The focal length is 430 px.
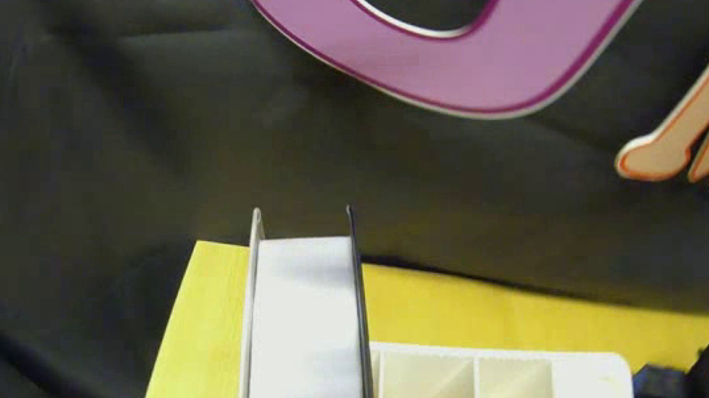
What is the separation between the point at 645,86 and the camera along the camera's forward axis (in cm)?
29.0

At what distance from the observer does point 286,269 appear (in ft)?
0.447

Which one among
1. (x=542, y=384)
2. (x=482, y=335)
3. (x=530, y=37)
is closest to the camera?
(x=530, y=37)

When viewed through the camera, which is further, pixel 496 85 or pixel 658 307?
pixel 658 307

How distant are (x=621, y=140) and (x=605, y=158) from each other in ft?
0.097

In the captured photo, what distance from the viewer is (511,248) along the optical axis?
0.482 m

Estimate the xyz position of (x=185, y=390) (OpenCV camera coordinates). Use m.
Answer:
(-0.173, 0.219, 0.364)

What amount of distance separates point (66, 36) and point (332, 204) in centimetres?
31.5

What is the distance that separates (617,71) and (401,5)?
7.21 inches

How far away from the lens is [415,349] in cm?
30.1

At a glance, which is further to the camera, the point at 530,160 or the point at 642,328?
the point at 642,328

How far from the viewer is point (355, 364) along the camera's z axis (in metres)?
0.112

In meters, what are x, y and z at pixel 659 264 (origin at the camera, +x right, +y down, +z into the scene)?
(0.460, 0.083, 0.506)

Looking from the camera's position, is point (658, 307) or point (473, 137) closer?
point (473, 137)

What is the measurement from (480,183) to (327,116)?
0.533ft

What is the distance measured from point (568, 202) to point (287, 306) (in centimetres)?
37.8

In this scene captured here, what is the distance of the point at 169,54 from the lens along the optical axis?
0.963 feet

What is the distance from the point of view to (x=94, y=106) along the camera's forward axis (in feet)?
1.010

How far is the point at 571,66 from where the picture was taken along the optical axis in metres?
0.220

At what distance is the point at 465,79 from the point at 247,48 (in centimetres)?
16.2

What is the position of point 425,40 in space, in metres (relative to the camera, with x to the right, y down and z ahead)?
(0.050, -0.128, 0.275)

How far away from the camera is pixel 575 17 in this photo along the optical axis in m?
0.194

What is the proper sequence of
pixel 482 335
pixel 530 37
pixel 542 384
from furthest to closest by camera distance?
pixel 482 335 > pixel 542 384 > pixel 530 37
